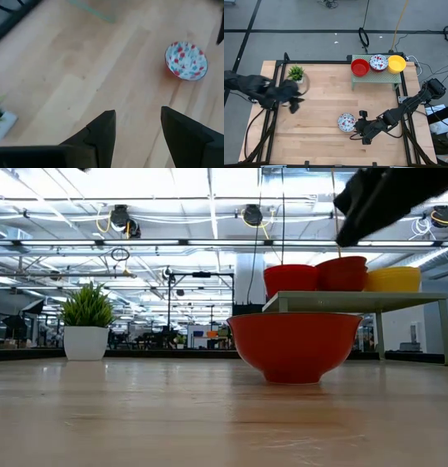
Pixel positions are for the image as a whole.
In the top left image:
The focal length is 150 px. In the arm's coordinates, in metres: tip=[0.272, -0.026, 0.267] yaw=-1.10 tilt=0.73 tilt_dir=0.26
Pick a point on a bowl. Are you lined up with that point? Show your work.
Bowl: pixel (186, 60)
Going straight down, the gripper lands at: (106, 133)
Offset right in the picture ≈ 0.222 m
Offset up in the picture ≈ 0.200 m
Picture right, in the arm's axes = (cos(yaw), sin(yaw)) = (cos(-1.10), sin(-1.10)) = (0.454, -0.891)
Picture up, in the arm's axes = (-sin(yaw), cos(yaw)) = (0.891, 0.454)
Move = offset right × picture right + offset up × picture up = 0.222 × (0.454, -0.891) + 0.200 × (0.891, 0.454) = (0.279, -0.107) m
Goal = tip + move = (0.272, -0.026) + (0.279, -0.107) = (0.551, -0.133) m
Length of the move = √(0.279² + (-0.107)²) = 0.299 m
Lined up (within 0.02 m)? 0.299 ≥ 0.02, so no
